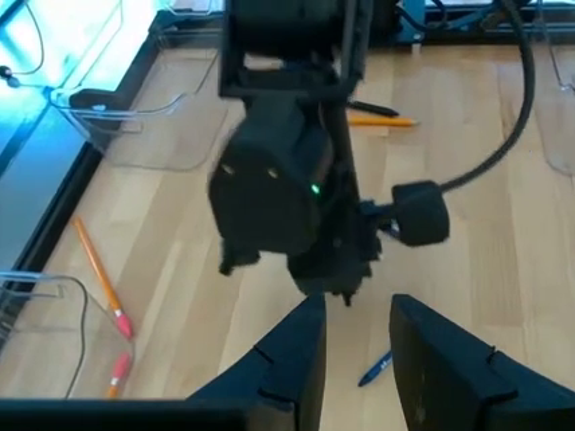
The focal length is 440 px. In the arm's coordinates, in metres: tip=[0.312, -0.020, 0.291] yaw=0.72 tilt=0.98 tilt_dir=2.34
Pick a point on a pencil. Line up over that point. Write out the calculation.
Pencil: at (124, 324)
Where the gripper would land: below the image
Offset right in the image ~ -0.236 m
Offset up in the image ~ 0.147 m
Image right, in the arm's axes = (cos(yaw), sin(yaw)) = (cos(0.72), sin(0.72)) = (0.752, 0.659)
Image up, in the arm's axes = (-sin(yaw), cos(yaw)) = (-0.659, 0.752)
Move = offset right * image right + offset up * image up = -0.236 * (0.752, 0.659) + 0.147 * (-0.659, 0.752) = (-0.274, -0.045) m
New position = tip + move = (0.312, -0.020) + (-0.274, -0.045) = (0.038, -0.065) m
Length of the move = sqrt((-0.274)**2 + (-0.045)**2) = 0.278 m
Lined up before moving (within 0.02 m)? 0.278 >= 0.02, so no
